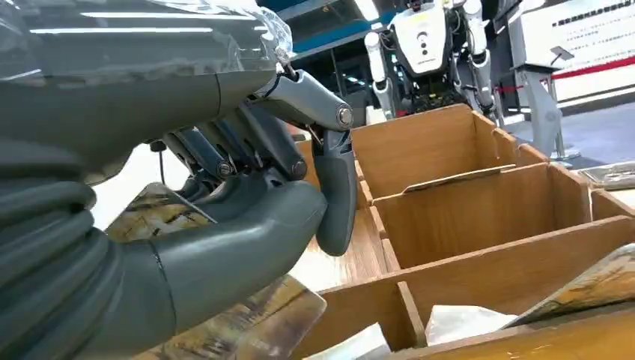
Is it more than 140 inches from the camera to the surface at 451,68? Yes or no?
No
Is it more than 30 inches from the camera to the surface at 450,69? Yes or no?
Yes
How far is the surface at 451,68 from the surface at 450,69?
Around 0.6 centimetres, point to point.
